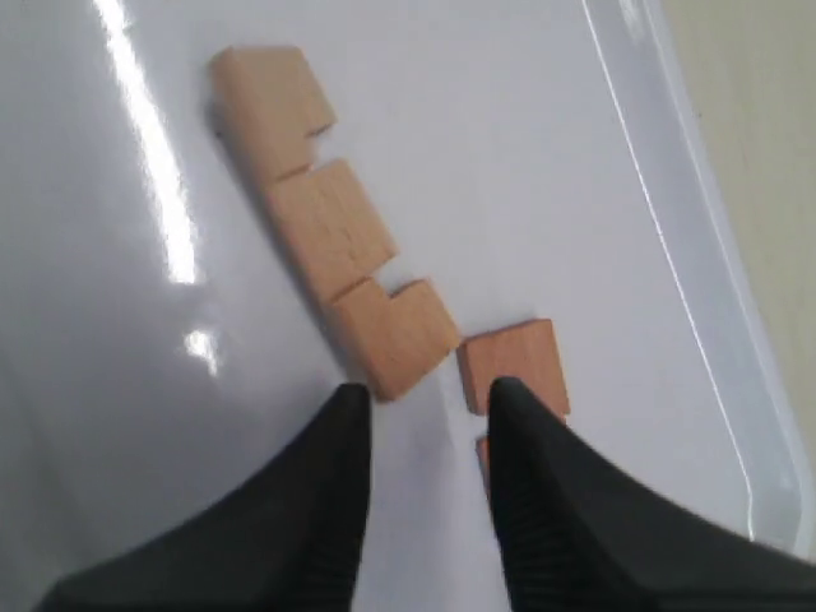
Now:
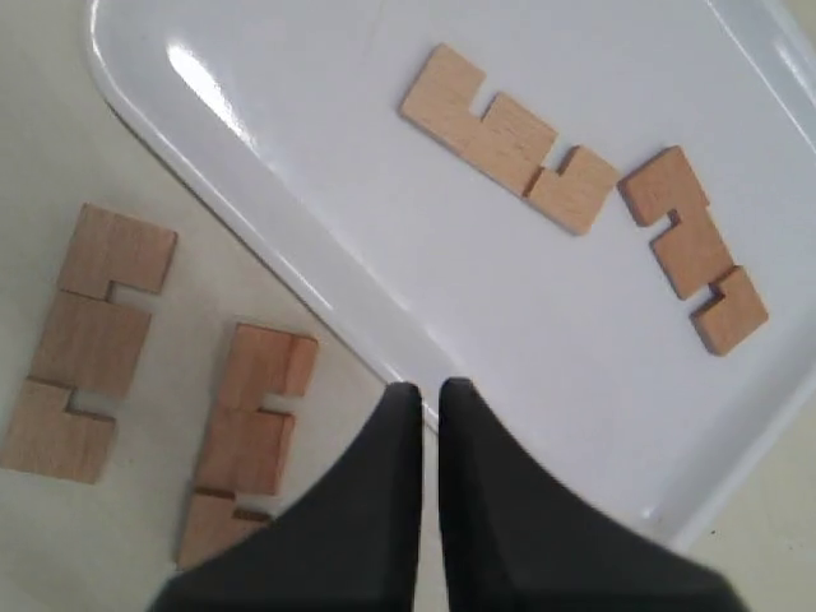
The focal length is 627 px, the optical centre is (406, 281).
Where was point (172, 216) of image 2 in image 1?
out of view
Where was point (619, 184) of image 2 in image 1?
[458, 346]
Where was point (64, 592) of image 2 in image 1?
out of view
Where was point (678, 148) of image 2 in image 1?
[549, 323]
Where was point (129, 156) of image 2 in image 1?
out of view
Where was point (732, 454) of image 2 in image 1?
out of view
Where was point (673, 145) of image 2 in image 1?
[544, 318]
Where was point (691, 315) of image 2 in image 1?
hidden
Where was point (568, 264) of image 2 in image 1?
hidden
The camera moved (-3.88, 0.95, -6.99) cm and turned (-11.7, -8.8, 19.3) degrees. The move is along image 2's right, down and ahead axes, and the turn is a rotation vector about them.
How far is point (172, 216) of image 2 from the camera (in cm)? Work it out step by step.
In image 1: out of view, so can't triangulate
Estimated depth ≈ 18.5 cm
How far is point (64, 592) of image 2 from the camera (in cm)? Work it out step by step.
In image 1: out of view, so can't triangulate
Estimated depth ≈ 18.3 cm
